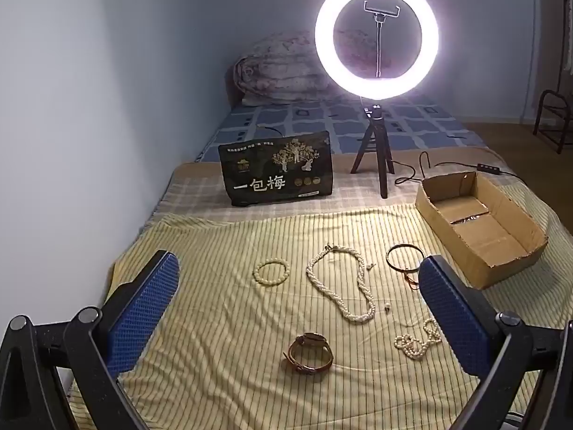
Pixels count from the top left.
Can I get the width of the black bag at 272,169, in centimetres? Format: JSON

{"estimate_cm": 14}

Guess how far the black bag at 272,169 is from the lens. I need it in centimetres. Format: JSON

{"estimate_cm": 62}

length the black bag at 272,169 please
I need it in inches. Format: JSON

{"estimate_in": 9}

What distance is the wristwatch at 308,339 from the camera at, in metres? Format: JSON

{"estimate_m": 0.34}

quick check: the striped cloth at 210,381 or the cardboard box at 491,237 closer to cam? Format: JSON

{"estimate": "striped cloth"}

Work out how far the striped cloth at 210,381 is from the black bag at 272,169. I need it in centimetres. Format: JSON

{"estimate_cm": 43}

